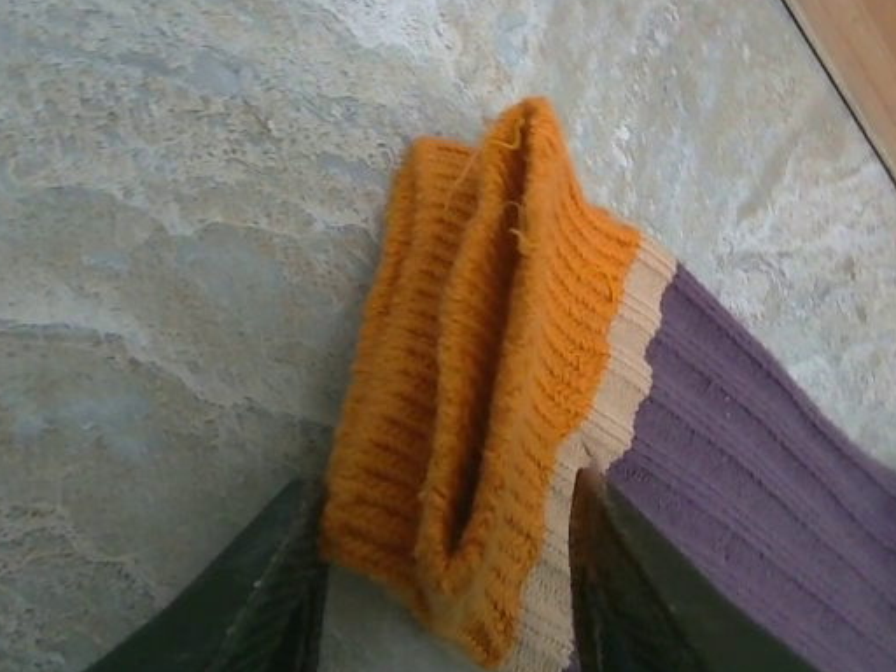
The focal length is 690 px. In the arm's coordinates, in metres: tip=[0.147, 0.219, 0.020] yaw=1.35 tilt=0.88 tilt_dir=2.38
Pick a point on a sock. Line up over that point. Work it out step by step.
Sock: at (539, 345)
Going straight down, the gripper lands at: (450, 510)
Offset right in the picture ≈ 0.010 m
Offset up in the picture ≈ 0.023 m
Picture right, in the arm's axes = (cos(yaw), sin(yaw)) = (cos(1.35), sin(1.35)) = (0.219, 0.976)
Picture up, in the arm's axes = (-sin(yaw), cos(yaw)) = (-0.976, 0.219)
Move = offset right * picture right + offset up * picture up = 0.010 * (0.219, 0.976) + 0.023 * (-0.976, 0.219) = (-0.020, 0.015) m
Goal = tip + move = (0.147, 0.219) + (-0.020, 0.015) = (0.127, 0.234) m
Distance to move = sqrt((-0.020)^2 + 0.015^2) = 0.025 m
Lined up already (within 0.02 m)? 0.025 >= 0.02, so no
